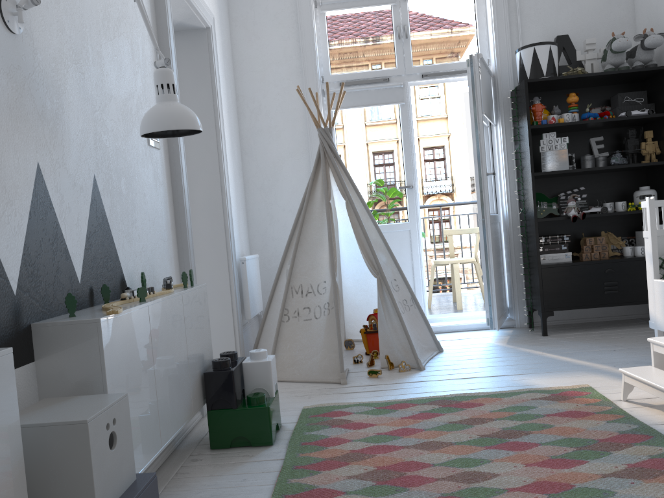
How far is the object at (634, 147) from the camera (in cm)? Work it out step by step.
Opposite edges: (634, 128), (630, 163)
Actual size ≈ 23.8 cm
Size in pixels = √((634 − 630)² + (163 − 128)²) = 35 px
Focal length ≈ 580 px
Distance = focal length × actual size ÷ size in pixels = 580 × 23.8 ÷ 35 = 394.4 cm
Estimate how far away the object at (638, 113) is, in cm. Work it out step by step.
Opposite edges: (617, 115), (654, 112)
Actual size ≈ 24.0 cm
Size in pixels = √((654 − 617)² + (115 − 112)²) = 37 px
Distance = focal length × actual size ÷ size in pixels = 580 × 24.0 ÷ 37 = 376.2 cm
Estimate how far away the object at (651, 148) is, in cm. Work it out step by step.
Opposite edges: (648, 130), (651, 162)
Actual size ≈ 21.0 cm
Size in pixels = √((651 − 648)² + (162 − 130)²) = 32 px
Distance = focal length × actual size ÷ size in pixels = 580 × 21.0 ÷ 32 = 380.6 cm
